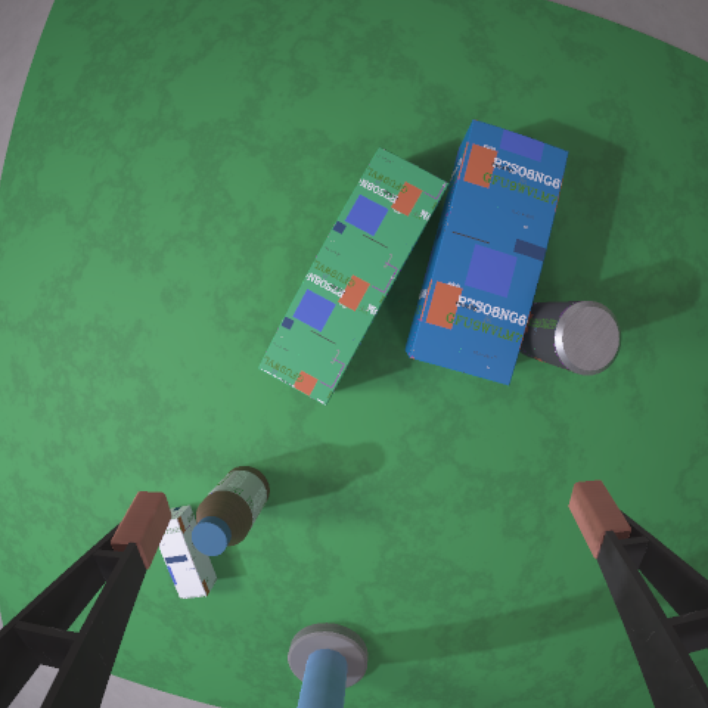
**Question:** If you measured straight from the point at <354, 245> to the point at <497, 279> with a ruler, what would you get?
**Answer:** 4.5 in

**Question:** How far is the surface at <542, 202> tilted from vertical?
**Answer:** 90 deg

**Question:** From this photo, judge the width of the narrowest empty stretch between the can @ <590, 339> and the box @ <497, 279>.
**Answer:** 0.3 in

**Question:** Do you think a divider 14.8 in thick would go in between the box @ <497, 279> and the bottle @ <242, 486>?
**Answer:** Nope

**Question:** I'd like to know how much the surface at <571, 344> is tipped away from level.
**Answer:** 1 deg

